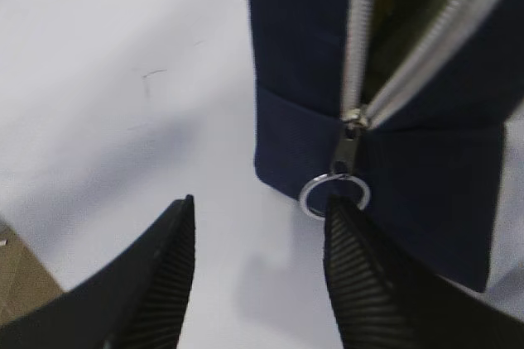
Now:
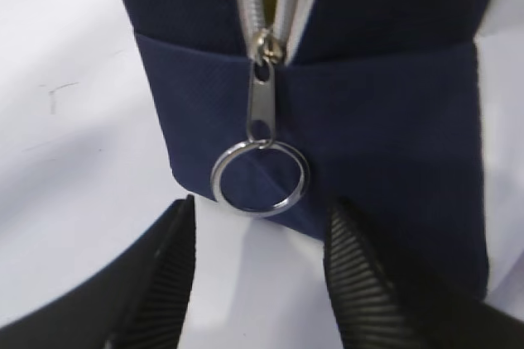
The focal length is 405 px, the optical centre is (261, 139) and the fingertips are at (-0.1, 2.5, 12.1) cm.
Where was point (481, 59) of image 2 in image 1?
[507, 137]
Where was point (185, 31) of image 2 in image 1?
[298, 93]
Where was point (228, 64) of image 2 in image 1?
[325, 121]
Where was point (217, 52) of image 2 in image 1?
[318, 111]
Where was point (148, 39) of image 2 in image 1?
[266, 91]
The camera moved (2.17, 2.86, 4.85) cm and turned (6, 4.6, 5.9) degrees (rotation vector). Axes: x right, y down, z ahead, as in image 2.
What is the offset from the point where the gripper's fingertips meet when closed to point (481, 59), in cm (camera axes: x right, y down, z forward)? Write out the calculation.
Same point in image 1: (507, 137)
Lens distortion: small
Corrected for the turn = (507, 137) rotated by (-6, -4.6, -5.9) degrees = (466, 156)
Shift in y = 156 - 59 = 97 px
Pixels from centre = 156 - 139 = 17 px
Depth = (focal length * move down - pixels from centre * move ahead) / shift = (405 * 2.86 - 17 * 4.85) / 97 = (1158.3 - 82.45) / 97 = 1075.85 / 97 = 11.1 cm
Right of the camera = (x - centre x) * depth / focal length = (481 - 261) * 11.1 / 405 = 6.0 cm
Down from the camera = (y - centre y) * depth / focal length = (59 - 139) * 11.1 / 405 = -2.2 cm
From the fingertips = (right, down, depth) - fingertips = (6.0, -2.2, 11.1) - (-0.1, 2.5, 12.1) = (6.1, -4.7, -1.0) cm
Between the fingers? no
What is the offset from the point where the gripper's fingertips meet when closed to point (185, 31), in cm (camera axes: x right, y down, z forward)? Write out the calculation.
Same point in image 1: (298, 93)
Lens distortion: small
Corrected for the turn = (298, 93) rotated by (-6, -4.6, -5.9) degrees = (263, 134)
Shift in y = 134 - 31 = 103 px
Pixels from centre = 134 - 139 = -5 px
Depth = (focal length * move down - pixels from centre * move ahead) / shift = (405 * 2.86 - (-5) * 4.85) / 103 = (1158.3 - (-24.25)) / 103 = 1182.55 / 103 = 11.5 cm
Right of the camera = (x - centre x) * depth / focal length = (185 - 261) * 11.5 / 405 = -2.2 cm
Down from the camera = (y - centre y) * depth / focal length = (31 - 139) * 11.5 / 405 = -3.1 cm
From the fingertips = (right, down, depth) - fingertips = (-2.2, -3.1, 11.5) - (-0.1, 2.5, 12.1) = (-2.1, -5.6, -0.6) cm
Between the fingers? no
